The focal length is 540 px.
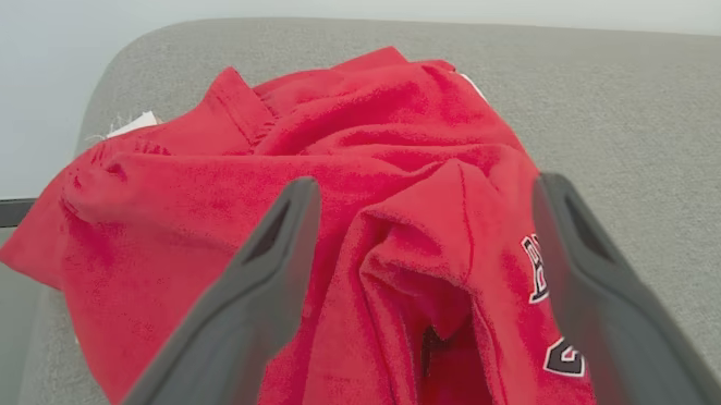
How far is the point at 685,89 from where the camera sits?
17.76 inches

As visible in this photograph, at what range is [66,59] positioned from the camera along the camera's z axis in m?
0.568

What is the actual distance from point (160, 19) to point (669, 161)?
48.0cm

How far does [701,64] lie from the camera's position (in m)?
0.486

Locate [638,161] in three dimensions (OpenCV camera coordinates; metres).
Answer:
(0.200, -0.030, 0.371)

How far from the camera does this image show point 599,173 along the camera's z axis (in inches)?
14.03

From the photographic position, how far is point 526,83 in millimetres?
423

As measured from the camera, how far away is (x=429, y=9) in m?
0.544

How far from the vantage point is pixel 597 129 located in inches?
15.41

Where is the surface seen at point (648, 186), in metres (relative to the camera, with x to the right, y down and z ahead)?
(0.197, -0.011, 0.354)

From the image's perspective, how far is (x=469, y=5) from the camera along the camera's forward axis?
0.544m

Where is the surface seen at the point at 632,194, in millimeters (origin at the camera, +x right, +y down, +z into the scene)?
(181, -6, 345)

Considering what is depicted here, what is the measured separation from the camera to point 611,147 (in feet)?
1.241
